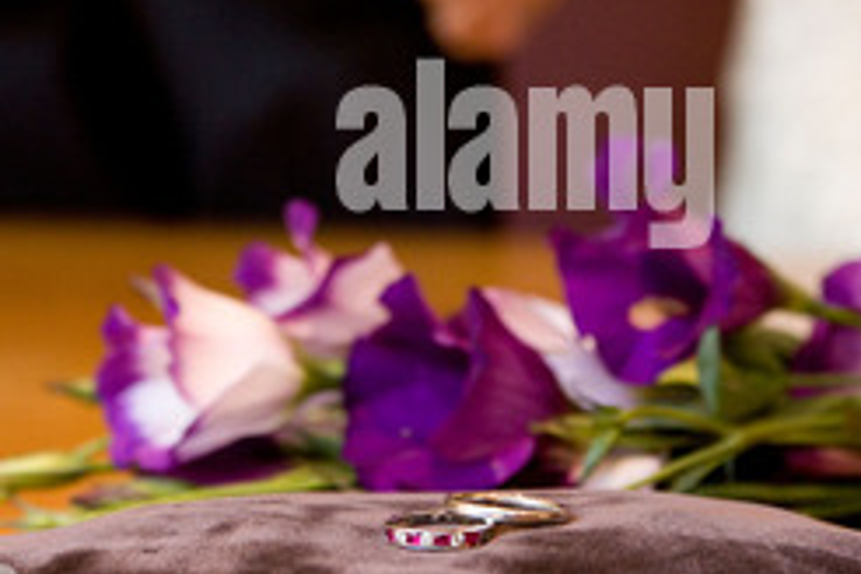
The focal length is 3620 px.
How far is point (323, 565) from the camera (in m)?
0.565
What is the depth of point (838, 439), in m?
0.683
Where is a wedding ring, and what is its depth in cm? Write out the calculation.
Pixel: (509, 509)
Edge pixels: (446, 502), (568, 516)
Apparent span = sqrt((568 - 446)^2 + (516 - 502)^2) = 123 px
Physical span ≈ 2.0 cm
Distance from the camera = focal length * physical span / apparent span = 3620 * 2.0 / 123 = 58.9 cm
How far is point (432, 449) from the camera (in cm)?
67.2
